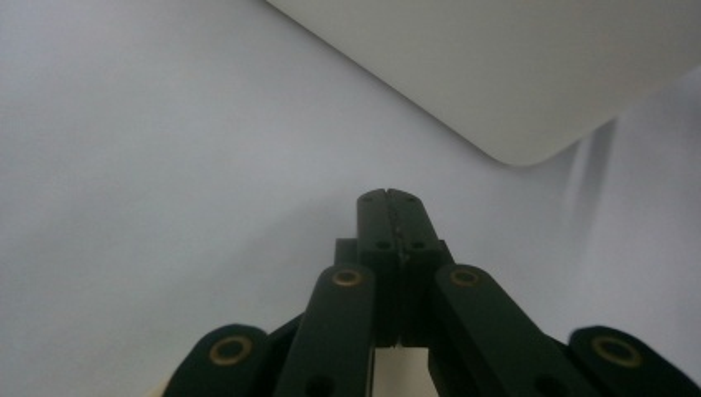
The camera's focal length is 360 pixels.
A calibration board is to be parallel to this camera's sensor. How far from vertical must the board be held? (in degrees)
60
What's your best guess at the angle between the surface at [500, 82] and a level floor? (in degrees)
87
